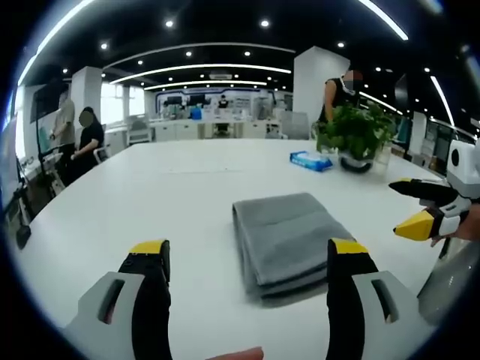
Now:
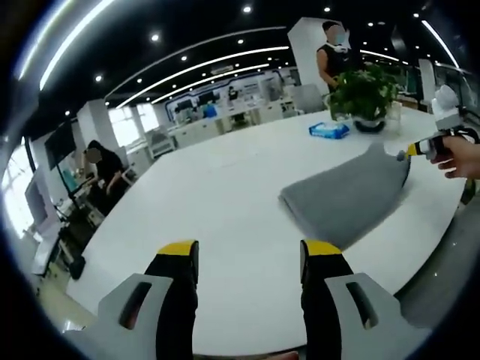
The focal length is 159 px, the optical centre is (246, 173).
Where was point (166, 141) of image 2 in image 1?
[145, 131]
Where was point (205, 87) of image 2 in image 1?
[199, 89]
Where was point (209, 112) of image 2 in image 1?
[195, 114]
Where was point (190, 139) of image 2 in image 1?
[169, 135]
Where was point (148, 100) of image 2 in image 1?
[142, 84]
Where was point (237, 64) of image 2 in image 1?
[236, 75]
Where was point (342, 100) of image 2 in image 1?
[332, 133]
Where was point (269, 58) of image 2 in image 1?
[269, 78]
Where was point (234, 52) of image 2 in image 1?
[238, 62]
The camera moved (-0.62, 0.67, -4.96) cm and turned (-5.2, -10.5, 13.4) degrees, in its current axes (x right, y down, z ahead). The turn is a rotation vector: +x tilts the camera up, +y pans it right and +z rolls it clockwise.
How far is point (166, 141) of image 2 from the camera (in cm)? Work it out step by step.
In image 1: (145, 131)
Lens distortion: too large to triangulate
Estimated depth ≈ 245.6 cm
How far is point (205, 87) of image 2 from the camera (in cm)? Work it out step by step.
In image 1: (199, 89)
Lens distortion: too large to triangulate
Estimated depth ≈ 496.7 cm
